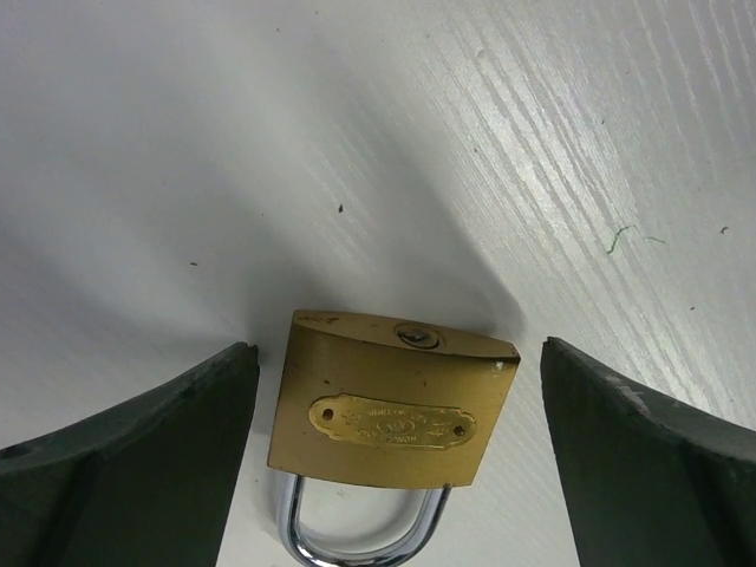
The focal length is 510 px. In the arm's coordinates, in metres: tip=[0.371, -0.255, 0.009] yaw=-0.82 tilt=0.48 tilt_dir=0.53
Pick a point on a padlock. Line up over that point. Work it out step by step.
Padlock: pixel (393, 383)
Where the gripper would land: (397, 349)
Offset right in the image ≈ -0.003 m
Offset up in the image ≈ -0.002 m
Image right, in the arm's axes = (cos(yaw), sin(yaw)) = (cos(-0.82), sin(-0.82)) = (0.682, -0.731)
Image up, in the arm's axes = (-sin(yaw), cos(yaw)) = (0.731, 0.682)
Move = offset right * image right + offset up * image up = -0.003 * (0.682, -0.731) + (-0.002) * (0.731, 0.682) = (-0.004, 0.001) m
New position = tip + move = (0.371, -0.255) + (-0.004, 0.001) = (0.367, -0.254) m
Length of the move = sqrt((-0.004)^2 + 0.001^2) = 0.004 m
Already lined up (within 0.02 m)? 0.004 < 0.02, so yes
